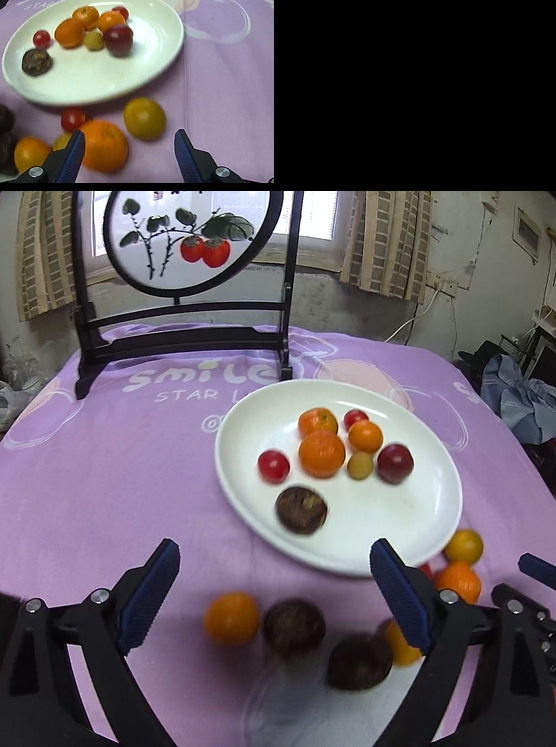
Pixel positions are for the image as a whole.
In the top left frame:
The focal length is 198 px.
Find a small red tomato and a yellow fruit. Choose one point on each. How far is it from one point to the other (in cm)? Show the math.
Small red tomato: pixel (73, 118), depth ≈ 17.7 cm
Yellow fruit: pixel (145, 119), depth ≈ 16.5 cm
Difference in the image plane ≈ 6.5 cm
Depth difference = 17.7 − 16.5 = 1.2 cm
Distance = √(difference in the image plane² + depth difference²) = √(6.5² + 1.2²) = 6.6 cm
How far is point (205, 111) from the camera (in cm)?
19.2
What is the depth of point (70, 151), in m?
0.095
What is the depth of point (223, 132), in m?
0.174
